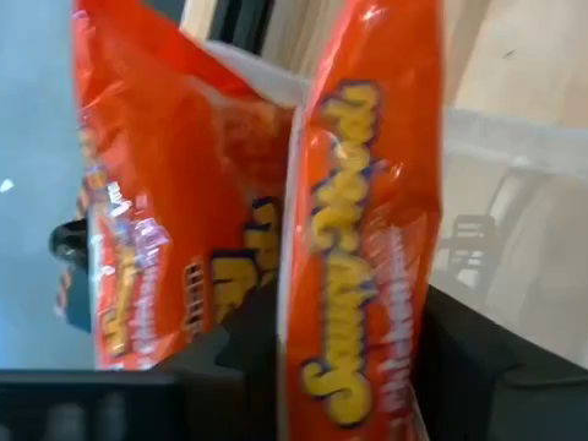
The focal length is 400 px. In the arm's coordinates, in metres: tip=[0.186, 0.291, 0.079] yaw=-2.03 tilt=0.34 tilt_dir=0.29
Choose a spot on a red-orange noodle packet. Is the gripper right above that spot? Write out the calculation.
Red-orange noodle packet: at (361, 233)
Where the gripper would land: (350, 292)
Error right in the image: about 0.008 m
Error up in the image: about 0.022 m
Image right, in the arm's axes = (cos(yaw), sin(yaw)) = (cos(-2.03), sin(-2.03)) = (-0.443, -0.896)
Image up, in the arm's axes = (-sin(yaw), cos(yaw)) = (0.896, -0.443)
Move = error right * image right + error up * image up = 0.008 * (-0.443, -0.896) + 0.022 * (0.896, -0.443) = (0.016, -0.017) m
Goal = tip + move = (0.186, 0.291) + (0.016, -0.017) = (0.202, 0.274) m
Distance to move = sqrt(0.016^2 + (-0.017)^2) = 0.023 m
Lined up (within 0.02 m)? 0.023 >= 0.02, so no
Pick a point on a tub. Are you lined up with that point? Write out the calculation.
Tub: at (567, 210)
Where the gripper would land: (350, 292)
Error right in the image: about 0.083 m
Error up in the image: about 0.019 m
Image right, in the arm's axes = (cos(yaw), sin(yaw)) = (cos(-2.03), sin(-2.03)) = (-0.443, -0.896)
Image up, in the arm's axes = (-sin(yaw), cos(yaw)) = (0.896, -0.443)
Move = error right * image right + error up * image up = 0.083 * (-0.443, -0.896) + 0.019 * (0.896, -0.443) = (-0.020, -0.083) m
Goal = tip + move = (0.186, 0.291) + (-0.020, -0.083) = (0.166, 0.208) m
Distance to move = sqrt((-0.020)^2 + (-0.083)^2) = 0.085 m
Lined up (within 0.02 m)? 0.085 >= 0.02, so no
